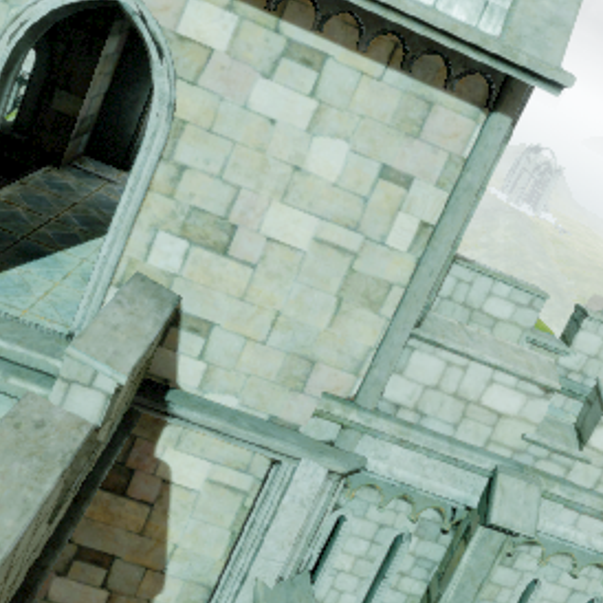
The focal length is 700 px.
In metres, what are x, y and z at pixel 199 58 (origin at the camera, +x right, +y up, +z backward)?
(-1.18, 2.84, -8.13)

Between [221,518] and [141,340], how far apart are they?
11.4 feet

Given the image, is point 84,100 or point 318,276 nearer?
point 318,276

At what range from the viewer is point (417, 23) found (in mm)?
7046

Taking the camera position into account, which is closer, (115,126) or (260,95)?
(260,95)

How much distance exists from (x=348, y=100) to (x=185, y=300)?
3236 mm

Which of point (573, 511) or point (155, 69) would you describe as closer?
point (155, 69)

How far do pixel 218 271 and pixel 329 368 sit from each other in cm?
189

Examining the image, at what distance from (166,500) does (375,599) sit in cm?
336

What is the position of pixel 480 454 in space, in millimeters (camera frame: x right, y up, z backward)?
(2441, -1973, -9718)

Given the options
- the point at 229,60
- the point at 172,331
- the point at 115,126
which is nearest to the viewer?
the point at 229,60

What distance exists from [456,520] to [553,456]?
65.7 inches

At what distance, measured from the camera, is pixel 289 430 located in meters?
9.94

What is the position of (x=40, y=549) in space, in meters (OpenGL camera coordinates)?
(-2.21, -2.07, -7.43)

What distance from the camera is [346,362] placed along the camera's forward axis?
9500 millimetres

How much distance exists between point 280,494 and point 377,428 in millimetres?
1527

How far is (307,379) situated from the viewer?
9.65 meters

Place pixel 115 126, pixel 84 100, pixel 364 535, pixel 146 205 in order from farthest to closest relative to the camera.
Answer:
pixel 115 126
pixel 84 100
pixel 364 535
pixel 146 205

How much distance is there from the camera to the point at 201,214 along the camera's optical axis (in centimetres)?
888

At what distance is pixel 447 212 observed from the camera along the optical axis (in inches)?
334

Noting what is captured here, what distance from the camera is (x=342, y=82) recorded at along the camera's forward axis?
26.4ft

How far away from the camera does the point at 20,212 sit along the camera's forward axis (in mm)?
12452

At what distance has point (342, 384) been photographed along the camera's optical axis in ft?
31.6
